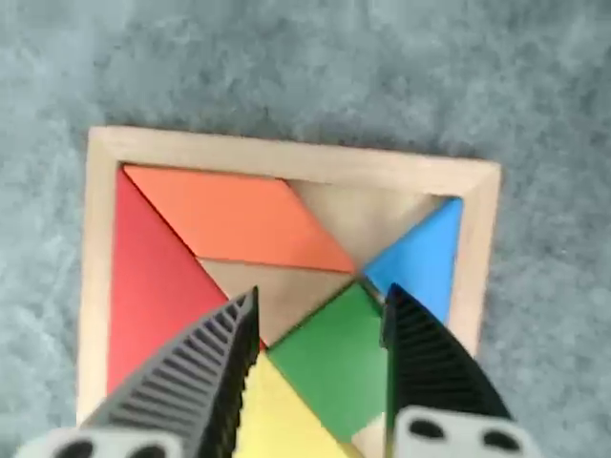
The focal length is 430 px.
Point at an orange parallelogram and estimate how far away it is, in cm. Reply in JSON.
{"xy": [239, 215], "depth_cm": 14.0}
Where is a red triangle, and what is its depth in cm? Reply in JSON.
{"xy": [152, 277], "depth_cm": 14.7}
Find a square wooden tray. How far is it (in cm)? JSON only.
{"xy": [286, 152], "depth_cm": 13.7}
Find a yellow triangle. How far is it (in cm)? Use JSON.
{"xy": [277, 414], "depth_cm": 14.8}
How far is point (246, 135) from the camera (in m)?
0.140
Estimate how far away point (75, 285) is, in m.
0.158
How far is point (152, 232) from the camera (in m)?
0.143
